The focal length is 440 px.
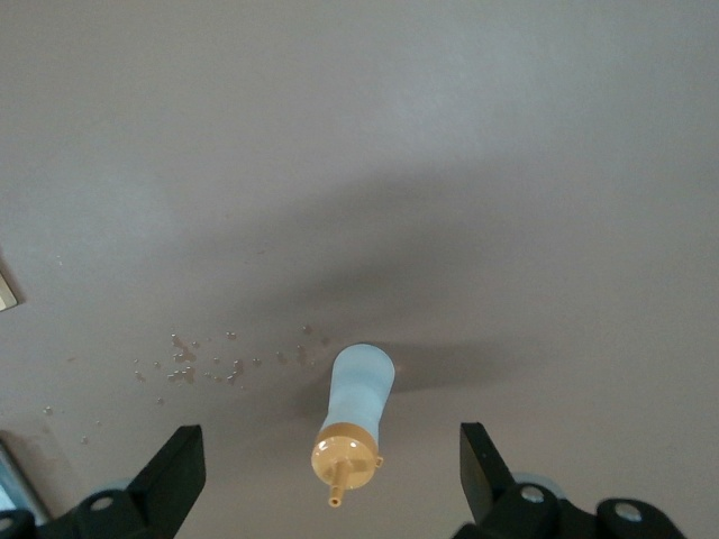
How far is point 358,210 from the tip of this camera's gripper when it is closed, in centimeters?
31.7

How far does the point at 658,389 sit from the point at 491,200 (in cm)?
28.5

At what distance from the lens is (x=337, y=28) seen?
409 mm

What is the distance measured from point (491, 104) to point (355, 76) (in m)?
0.13

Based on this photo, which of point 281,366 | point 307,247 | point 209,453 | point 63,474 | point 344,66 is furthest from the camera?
point 63,474

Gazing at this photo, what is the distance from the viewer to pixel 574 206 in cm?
43.1

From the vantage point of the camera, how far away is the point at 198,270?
494 mm

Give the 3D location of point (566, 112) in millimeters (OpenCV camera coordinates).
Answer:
(193, -150, 408)

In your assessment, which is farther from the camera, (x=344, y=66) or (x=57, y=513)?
(x=57, y=513)

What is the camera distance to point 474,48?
40.2 cm

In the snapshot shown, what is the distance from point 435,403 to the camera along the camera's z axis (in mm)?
509

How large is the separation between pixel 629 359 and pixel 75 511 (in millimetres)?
516

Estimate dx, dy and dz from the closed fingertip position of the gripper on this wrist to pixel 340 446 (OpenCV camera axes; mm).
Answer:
(-6, 81, 184)

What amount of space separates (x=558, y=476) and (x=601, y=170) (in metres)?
0.36

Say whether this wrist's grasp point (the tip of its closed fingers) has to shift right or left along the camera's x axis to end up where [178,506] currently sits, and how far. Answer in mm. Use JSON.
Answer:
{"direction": "left", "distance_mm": 44}

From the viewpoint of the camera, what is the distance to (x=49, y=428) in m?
0.58

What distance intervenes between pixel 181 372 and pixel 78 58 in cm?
36.2

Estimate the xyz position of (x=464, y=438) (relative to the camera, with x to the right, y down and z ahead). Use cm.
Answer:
(3.4, 5.5, 14.2)

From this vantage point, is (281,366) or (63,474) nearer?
(281,366)

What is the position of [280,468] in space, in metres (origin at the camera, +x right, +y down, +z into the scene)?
(-0.106, 0.256, 0.559)

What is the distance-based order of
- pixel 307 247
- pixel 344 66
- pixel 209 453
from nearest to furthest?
pixel 344 66
pixel 307 247
pixel 209 453

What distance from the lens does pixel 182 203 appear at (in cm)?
47.3

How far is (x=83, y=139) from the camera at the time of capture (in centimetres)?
46.5

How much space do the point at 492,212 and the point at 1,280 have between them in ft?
1.89

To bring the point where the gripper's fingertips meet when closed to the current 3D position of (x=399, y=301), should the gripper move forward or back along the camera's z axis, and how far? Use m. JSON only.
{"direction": "forward", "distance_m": 0.315}

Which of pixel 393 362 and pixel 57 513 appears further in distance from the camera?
pixel 57 513

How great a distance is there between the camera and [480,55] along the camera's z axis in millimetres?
402
